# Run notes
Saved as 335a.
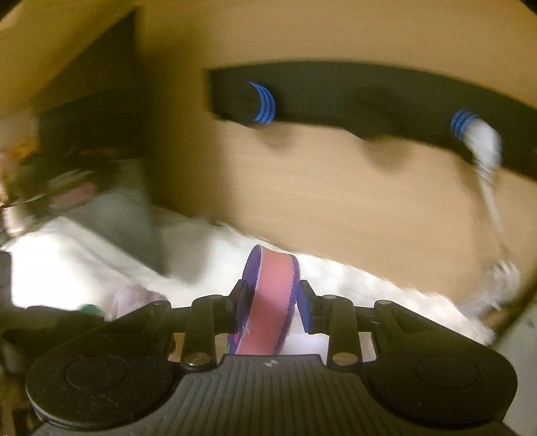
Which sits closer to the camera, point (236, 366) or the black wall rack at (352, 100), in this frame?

Point (236, 366)

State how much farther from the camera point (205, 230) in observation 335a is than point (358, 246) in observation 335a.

Approximately 7.6 centimetres

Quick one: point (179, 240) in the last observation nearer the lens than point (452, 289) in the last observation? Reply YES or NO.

NO

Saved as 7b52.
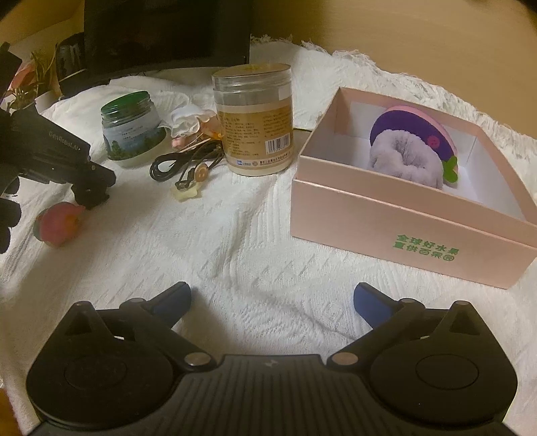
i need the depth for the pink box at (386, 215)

Approximately 14.8 centimetres

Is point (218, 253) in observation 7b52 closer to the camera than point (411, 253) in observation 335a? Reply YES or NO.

YES

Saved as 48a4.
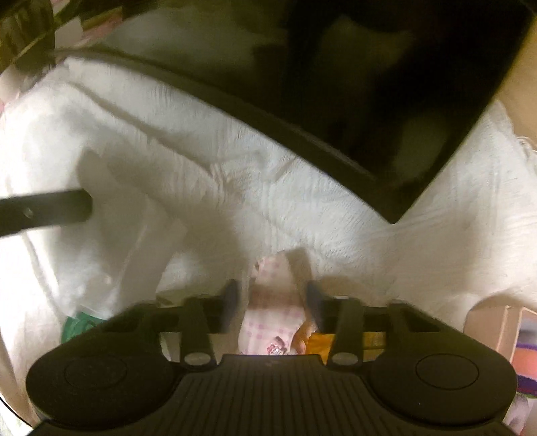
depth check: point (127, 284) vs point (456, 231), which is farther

Point (127, 284)

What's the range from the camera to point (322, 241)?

Approximately 18.4 centimetres

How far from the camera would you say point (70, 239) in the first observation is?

Approximately 50.6 centimetres

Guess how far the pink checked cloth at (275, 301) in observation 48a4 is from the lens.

Approximately 16.3 centimetres

